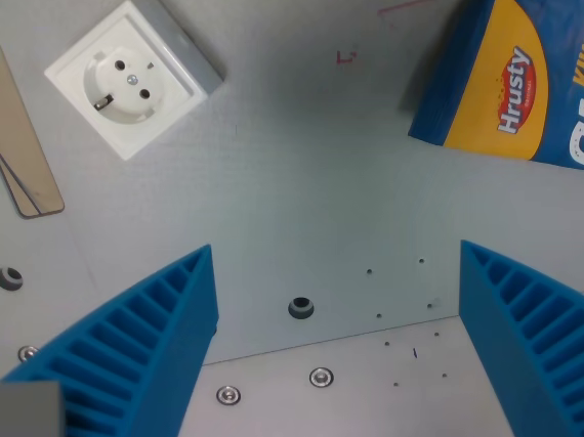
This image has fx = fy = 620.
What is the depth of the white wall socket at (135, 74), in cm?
34.1
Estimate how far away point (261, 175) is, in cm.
39.8
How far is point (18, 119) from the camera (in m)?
0.380
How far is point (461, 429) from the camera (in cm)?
48.0
